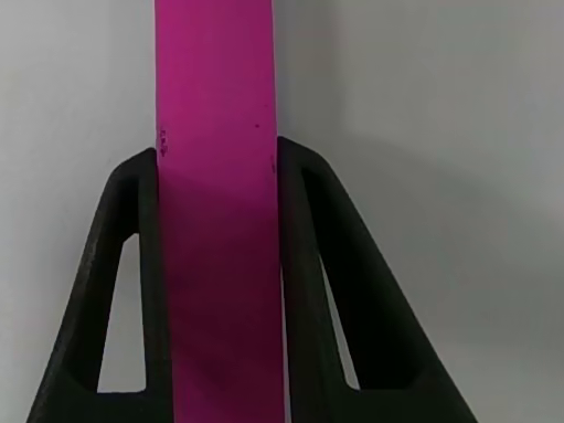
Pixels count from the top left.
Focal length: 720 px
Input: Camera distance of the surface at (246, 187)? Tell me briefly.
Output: About 4.8 inches.
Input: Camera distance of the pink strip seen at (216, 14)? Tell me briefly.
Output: About 4.8 inches.
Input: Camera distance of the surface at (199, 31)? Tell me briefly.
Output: About 4.8 inches.
